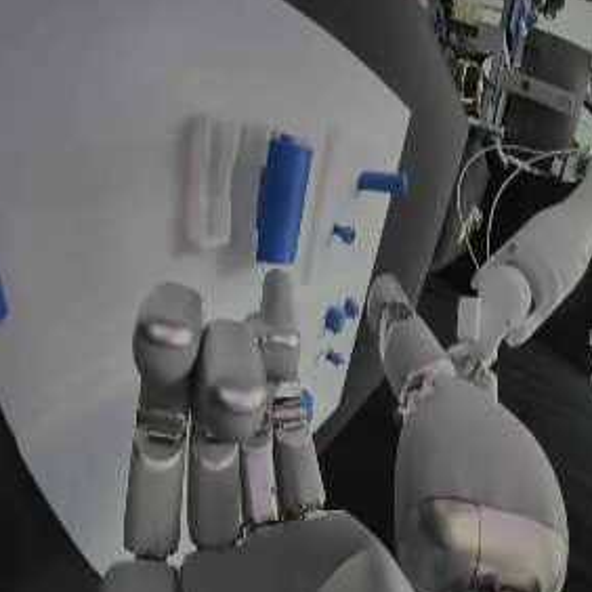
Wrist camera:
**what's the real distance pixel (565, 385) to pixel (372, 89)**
A string stretched from pixel (565, 385) to pixel (372, 89) would measure 247.7 cm.

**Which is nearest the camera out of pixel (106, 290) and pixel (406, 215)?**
Of pixel (106, 290) and pixel (406, 215), nearest the camera position is pixel (106, 290).

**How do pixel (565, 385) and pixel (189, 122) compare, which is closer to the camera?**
Between pixel (565, 385) and pixel (189, 122), the one that comes first in depth is pixel (189, 122).

